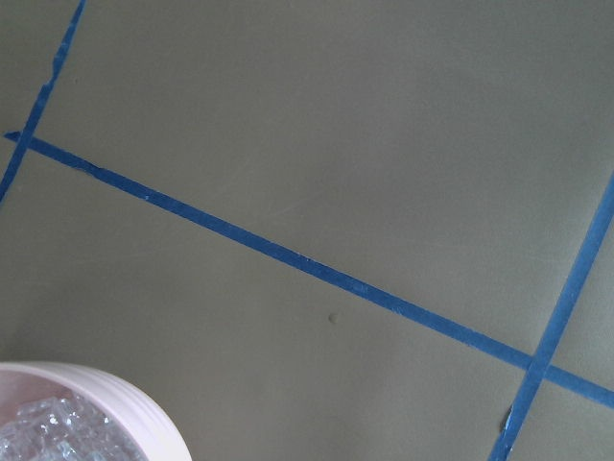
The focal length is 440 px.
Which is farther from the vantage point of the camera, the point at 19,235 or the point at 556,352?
the point at 19,235

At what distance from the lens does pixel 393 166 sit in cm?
30.0

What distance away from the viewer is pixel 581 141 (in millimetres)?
283

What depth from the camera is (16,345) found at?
33.2 cm

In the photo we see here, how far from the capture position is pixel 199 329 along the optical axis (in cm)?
31.2

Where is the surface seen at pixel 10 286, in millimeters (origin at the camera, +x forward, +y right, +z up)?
(336, -226, -44)

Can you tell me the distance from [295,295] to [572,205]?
0.188 meters

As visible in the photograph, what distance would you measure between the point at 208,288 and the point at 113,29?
211 millimetres

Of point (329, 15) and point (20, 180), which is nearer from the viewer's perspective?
point (329, 15)

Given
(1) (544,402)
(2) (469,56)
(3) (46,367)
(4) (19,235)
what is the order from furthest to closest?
(4) (19,235), (2) (469,56), (1) (544,402), (3) (46,367)

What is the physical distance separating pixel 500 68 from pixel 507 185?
7.8 centimetres

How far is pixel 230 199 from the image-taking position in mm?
315

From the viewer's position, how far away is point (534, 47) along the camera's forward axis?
292 mm

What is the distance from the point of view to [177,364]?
31.3 cm

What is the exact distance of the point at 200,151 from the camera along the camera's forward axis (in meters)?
0.321

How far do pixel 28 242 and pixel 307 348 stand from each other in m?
0.226

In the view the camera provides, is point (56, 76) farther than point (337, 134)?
Yes

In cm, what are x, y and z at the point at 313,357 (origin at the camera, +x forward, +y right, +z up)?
(29.9, 0.3, -8.7)

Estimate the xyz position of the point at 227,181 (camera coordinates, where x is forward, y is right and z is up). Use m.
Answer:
(0.316, -0.057, 0.034)

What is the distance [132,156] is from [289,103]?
122 mm

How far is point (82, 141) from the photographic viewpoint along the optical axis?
0.335 m

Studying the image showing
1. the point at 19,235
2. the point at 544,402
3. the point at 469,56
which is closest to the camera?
the point at 544,402

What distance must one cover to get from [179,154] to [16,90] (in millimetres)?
147
